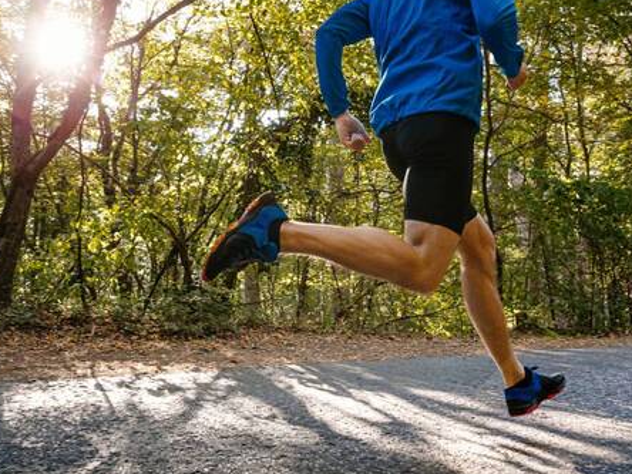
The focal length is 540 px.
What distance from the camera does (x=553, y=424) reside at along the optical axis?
8.68 feet

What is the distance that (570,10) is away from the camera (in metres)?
11.7

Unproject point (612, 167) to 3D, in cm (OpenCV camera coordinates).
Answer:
(685, -161, 1277)

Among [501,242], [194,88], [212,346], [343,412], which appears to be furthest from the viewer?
[501,242]

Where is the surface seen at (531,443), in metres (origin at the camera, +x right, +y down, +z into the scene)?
(0.91, 0.87, 2.31)

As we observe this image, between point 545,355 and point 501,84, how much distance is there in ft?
25.9

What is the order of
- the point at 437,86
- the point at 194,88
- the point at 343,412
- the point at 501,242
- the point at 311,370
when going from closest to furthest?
the point at 437,86, the point at 343,412, the point at 311,370, the point at 194,88, the point at 501,242

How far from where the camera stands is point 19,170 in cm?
718

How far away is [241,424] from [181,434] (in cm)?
31

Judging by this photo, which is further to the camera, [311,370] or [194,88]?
[194,88]

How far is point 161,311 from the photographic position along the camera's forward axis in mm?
7186

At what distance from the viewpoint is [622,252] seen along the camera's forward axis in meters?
9.54

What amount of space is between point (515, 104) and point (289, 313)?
685 cm

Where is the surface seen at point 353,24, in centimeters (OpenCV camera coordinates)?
(18, -100, 261)

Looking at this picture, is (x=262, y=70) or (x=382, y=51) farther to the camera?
(x=262, y=70)

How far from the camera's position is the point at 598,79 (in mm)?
12322

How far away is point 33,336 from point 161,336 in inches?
56.6

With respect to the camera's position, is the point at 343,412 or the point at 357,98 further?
the point at 357,98

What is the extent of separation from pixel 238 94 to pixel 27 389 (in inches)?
252

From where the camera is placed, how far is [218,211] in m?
10.2

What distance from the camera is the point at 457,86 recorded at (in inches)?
85.0

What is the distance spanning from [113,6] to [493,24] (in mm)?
6913

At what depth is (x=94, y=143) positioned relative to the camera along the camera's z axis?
12.6 metres
